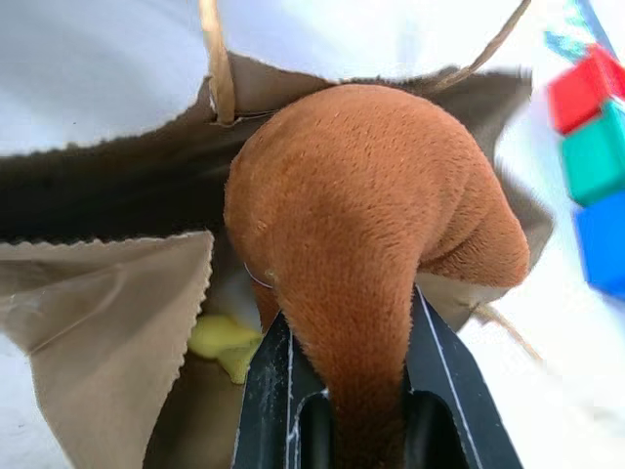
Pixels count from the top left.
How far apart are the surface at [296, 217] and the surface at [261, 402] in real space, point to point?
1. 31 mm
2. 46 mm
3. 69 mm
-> 1.
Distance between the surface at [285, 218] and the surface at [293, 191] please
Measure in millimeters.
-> 5 mm
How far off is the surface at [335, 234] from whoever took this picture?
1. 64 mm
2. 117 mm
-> 1.
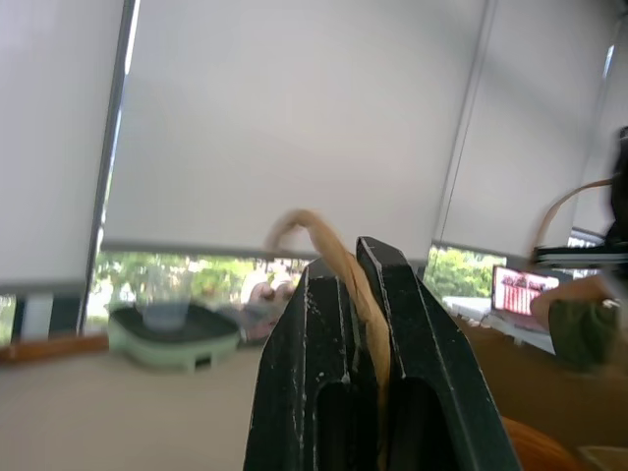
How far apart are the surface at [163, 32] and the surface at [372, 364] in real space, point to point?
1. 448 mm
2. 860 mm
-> 2.
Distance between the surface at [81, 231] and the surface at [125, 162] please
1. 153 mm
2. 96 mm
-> 1.
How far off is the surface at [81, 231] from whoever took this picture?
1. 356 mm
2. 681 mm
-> 2.
